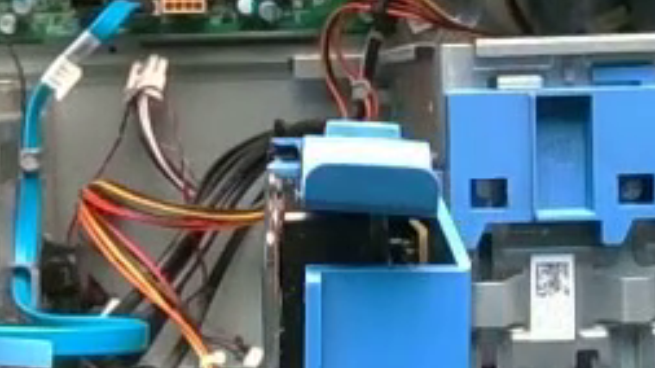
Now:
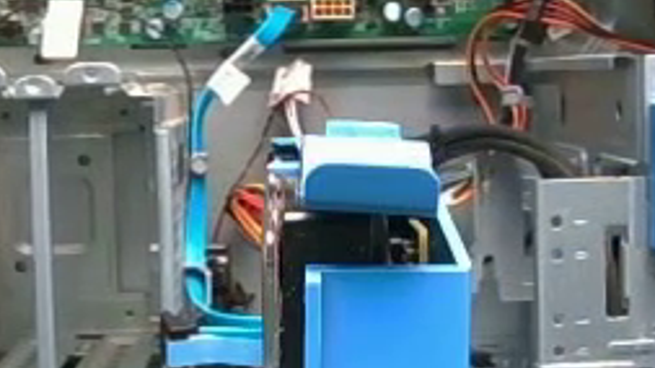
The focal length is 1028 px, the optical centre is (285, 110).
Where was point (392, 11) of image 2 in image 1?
[245, 4]
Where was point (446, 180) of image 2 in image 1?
hidden
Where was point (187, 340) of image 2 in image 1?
out of view
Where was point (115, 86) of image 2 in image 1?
out of view
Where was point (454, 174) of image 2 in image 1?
hidden
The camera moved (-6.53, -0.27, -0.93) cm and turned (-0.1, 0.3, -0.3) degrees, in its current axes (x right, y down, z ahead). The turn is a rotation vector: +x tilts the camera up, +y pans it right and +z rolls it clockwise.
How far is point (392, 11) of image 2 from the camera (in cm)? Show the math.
In image 1: (245, 4)
Lens distortion: small
Without the rotation = (245, 4) rotated by (0.1, -0.3, 0.3) degrees = (240, 2)
Shift in x = 240 - 392 = -152 px
Pixels from centre = 240 - 285 = -45 px
Depth = (focal length * move right - pixels from centre * move ahead) / shift = (1028 * (-6.53) - (-45) * (-0.93)) / (-152) = (-6712.84 - 41.85) / (-152) = -6754.69 / (-152) = 44.4 cm
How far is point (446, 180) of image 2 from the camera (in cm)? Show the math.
In image 1: hidden, so can't triangulate
Estimated depth ~ 41.8 cm
